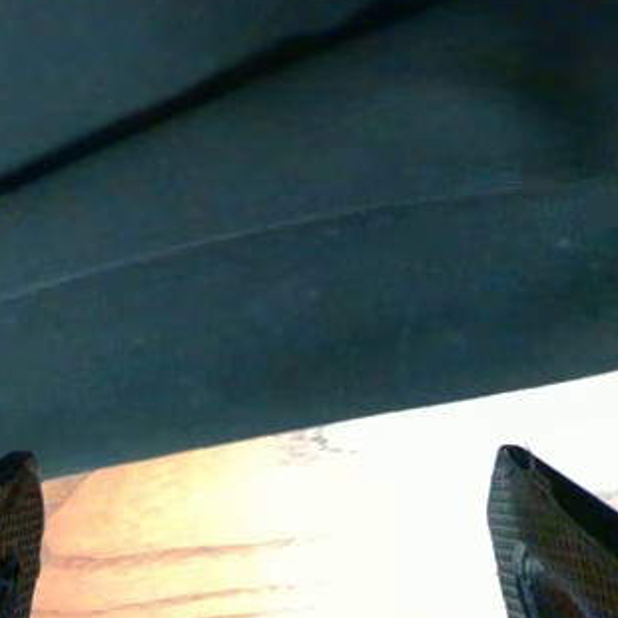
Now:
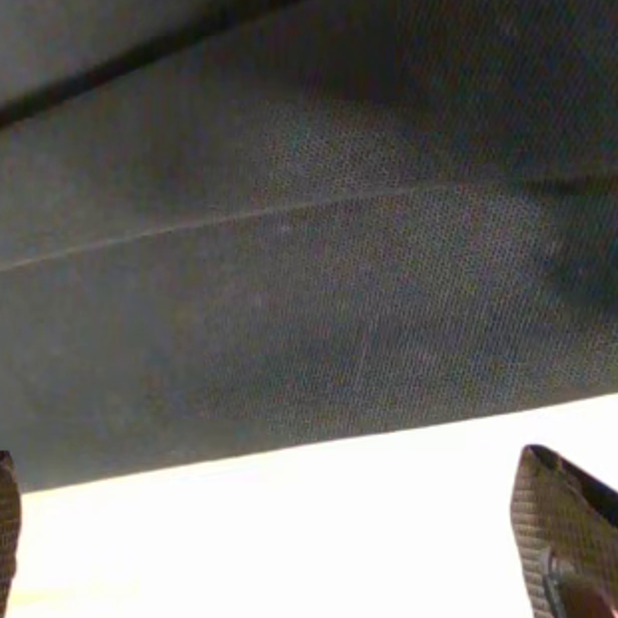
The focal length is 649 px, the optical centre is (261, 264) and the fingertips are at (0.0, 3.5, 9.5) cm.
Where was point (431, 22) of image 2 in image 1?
[452, 62]
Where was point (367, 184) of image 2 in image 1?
[404, 193]
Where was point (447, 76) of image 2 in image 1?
[467, 105]
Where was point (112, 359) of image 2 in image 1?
[186, 347]
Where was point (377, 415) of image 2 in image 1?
[419, 391]
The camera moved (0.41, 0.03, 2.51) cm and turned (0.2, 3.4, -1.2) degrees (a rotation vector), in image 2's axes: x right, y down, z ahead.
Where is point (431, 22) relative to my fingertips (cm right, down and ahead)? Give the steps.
In image 1: (452, 62)
Lens distortion: small
Without the rotation = (452, 62) rotated by (-0.2, -3.4, 1.2) degrees = (415, 71)
Disparity in y = 71 - 22 = 49 px
Pixels from centre = 71 - 264 = -193 px
Depth = (focal length * move down - pixels from centre * move ahead) / disparity = (649 * 0.03 - (-193) * 2.51) / 49 = (19.47 - (-484.43)) / 49 = 503.9 / 49 = 10.3 cm
Right of the camera = (x - centre x) * depth / focal length = (431 - 261) * 10.3 / 649 = 2.7 cm
Down from the camera = (y - centre y) * depth / focal length = (22 - 264) * 10.3 / 649 = -3.8 cm
Offset = (right, down, depth) - fingertips = (2.7, -3.8, 10.3) - (0.0, 3.5, 9.5) = (2.7, -7.3, 0.8) cm
Would the fingertips close on that exact spot? no
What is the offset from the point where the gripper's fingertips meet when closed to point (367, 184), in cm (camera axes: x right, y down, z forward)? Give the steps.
In image 1: (404, 193)
Lens distortion: small
Without the rotation = (404, 193) rotated by (-0.2, -3.4, 1.2) degrees = (365, 199)
Disparity in y = 199 - 184 = 15 px
Pixels from centre = 199 - 264 = -65 px
Depth = (focal length * move down - pixels from centre * move ahead) / disparity = (649 * 0.03 - (-65) * 2.51) / 15 = (19.47 - (-163.15)) / 15 = 182.62 / 15 = 12.2 cm
Right of the camera = (x - centre x) * depth / focal length = (367 - 261) * 12.2 / 649 = 2.0 cm
Down from the camera = (y - centre y) * depth / focal length = (184 - 264) * 12.2 / 649 = -1.5 cm
Offset = (right, down, depth) - fingertips = (2.0, -1.5, 12.2) - (0.0, 3.5, 9.5) = (2.0, -5.0, 2.7) cm
Would the fingertips close on that exact spot? no
